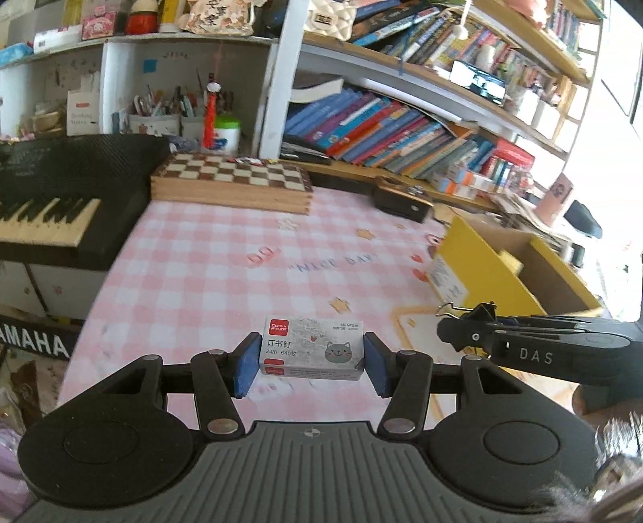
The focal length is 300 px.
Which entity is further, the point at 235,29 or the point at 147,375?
the point at 235,29

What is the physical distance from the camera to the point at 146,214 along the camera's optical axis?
1.430ft

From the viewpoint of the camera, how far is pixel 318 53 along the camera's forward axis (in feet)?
1.909

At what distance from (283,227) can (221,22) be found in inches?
16.42

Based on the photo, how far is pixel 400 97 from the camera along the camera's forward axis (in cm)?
61.6

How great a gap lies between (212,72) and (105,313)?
732mm

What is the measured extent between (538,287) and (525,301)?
261mm

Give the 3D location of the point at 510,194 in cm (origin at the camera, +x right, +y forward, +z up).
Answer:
(61.9, 76.2, 22.5)

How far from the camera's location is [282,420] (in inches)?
9.47

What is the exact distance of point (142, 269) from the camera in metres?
0.341

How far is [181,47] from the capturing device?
630 millimetres

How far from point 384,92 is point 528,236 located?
44.5 cm

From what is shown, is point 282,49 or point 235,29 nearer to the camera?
point 235,29

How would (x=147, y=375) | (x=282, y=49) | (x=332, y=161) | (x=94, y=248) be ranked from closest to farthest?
1. (x=147, y=375)
2. (x=94, y=248)
3. (x=282, y=49)
4. (x=332, y=161)

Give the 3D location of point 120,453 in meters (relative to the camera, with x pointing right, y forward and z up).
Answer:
(-0.039, 0.044, -0.038)

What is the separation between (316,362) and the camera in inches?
5.47

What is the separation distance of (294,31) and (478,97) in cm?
46.6

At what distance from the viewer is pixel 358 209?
61.7 cm

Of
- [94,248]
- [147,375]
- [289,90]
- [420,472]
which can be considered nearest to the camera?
[420,472]

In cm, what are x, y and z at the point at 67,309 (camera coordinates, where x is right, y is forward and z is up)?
(-90.9, 84.5, -15.6)

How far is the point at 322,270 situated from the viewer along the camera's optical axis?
0.425m

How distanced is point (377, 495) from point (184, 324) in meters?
0.295

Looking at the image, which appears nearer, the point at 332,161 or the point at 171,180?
the point at 171,180
